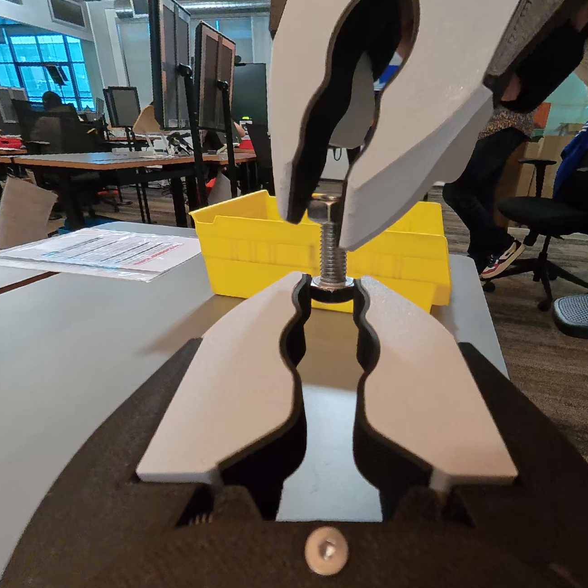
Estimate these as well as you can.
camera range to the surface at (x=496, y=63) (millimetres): 83
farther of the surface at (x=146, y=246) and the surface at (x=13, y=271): surface at (x=146, y=246)
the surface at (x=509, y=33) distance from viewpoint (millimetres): 82
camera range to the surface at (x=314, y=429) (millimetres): 255
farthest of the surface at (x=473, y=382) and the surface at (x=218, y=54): surface at (x=218, y=54)
